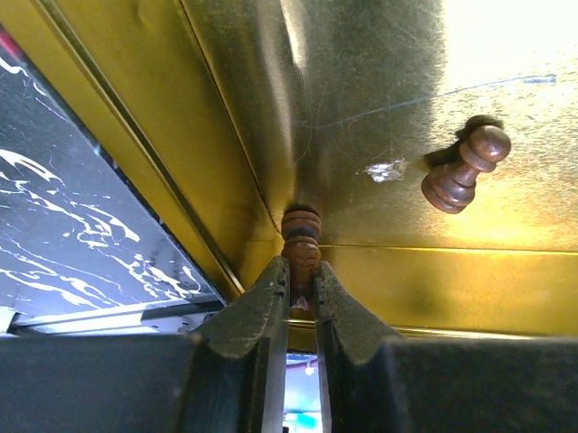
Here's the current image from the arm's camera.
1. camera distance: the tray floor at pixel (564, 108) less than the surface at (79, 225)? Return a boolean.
true
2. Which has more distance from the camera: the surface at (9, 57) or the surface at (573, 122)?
surface at (9, 57)
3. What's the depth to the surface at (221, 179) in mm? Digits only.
117
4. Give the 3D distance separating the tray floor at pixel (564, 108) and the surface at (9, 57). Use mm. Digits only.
165
